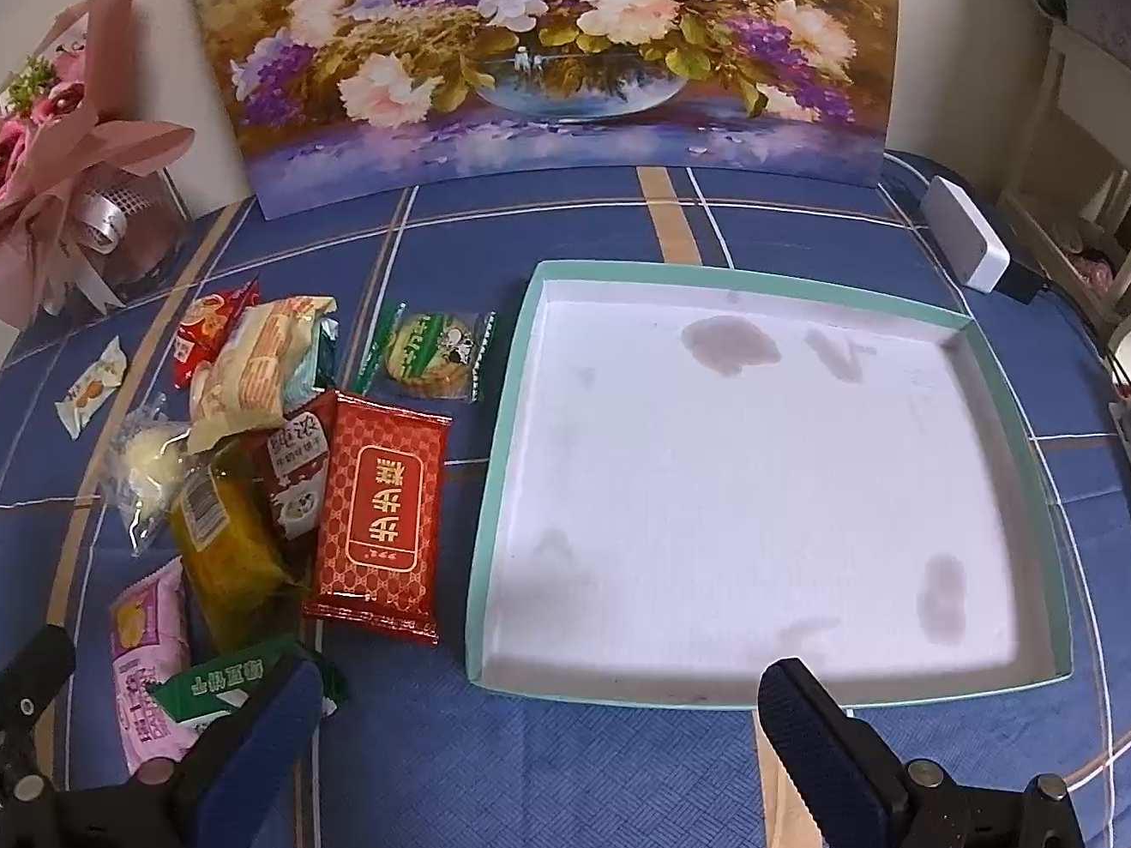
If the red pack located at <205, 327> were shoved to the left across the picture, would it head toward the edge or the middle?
the edge
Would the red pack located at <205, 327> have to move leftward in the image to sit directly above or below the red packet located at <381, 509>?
no
